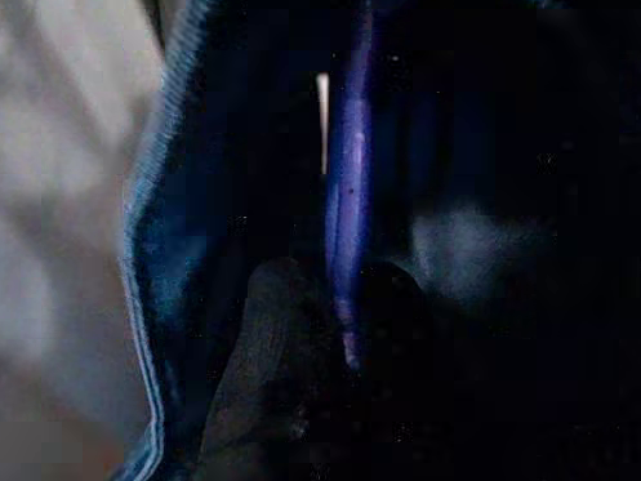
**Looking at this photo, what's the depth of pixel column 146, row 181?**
3.1 inches

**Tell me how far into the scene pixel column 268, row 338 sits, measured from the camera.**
2.5 inches

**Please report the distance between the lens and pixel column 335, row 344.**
2.7 inches

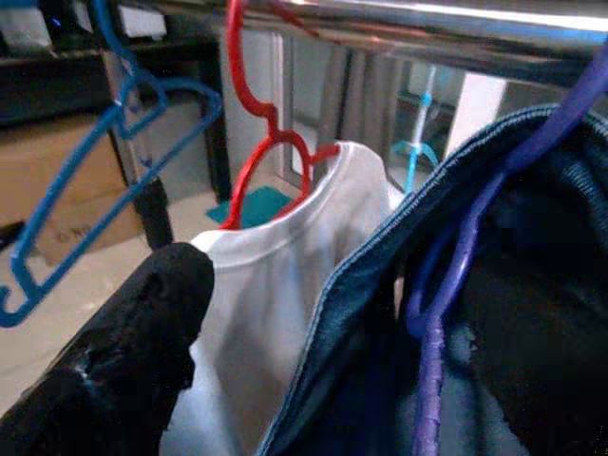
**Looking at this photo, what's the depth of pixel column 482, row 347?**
3.3 inches

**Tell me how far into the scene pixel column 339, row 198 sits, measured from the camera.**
10.4 inches

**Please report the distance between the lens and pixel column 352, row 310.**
4.2 inches

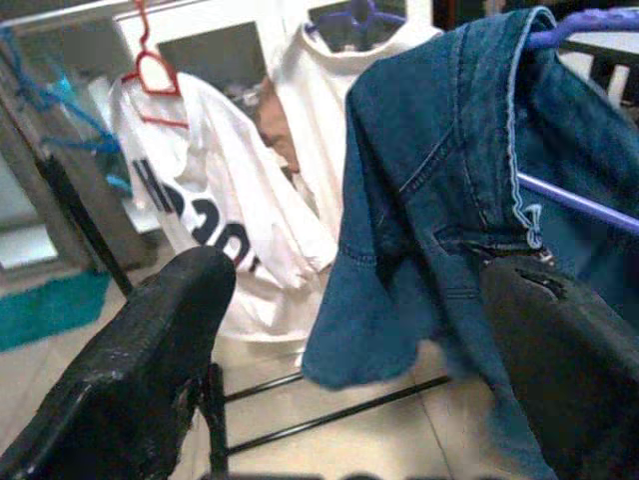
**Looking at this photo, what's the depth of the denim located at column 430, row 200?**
11.2 inches

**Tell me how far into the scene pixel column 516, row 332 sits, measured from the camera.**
3.3 inches

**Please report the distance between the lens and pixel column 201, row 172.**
23.8 inches

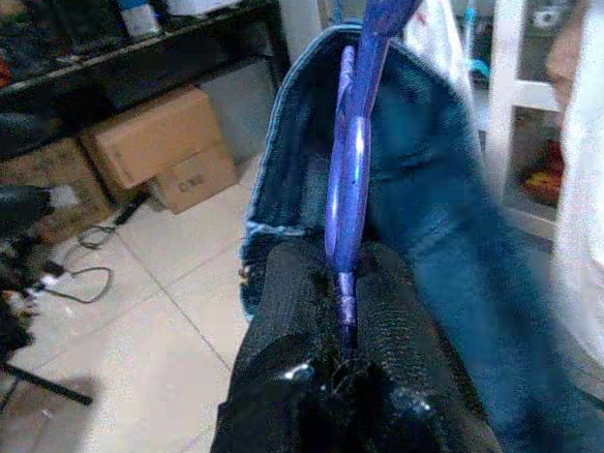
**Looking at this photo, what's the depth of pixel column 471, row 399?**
2.4 inches

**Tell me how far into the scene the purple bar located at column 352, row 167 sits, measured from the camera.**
3.2 inches

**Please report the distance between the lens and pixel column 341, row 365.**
2.5 inches

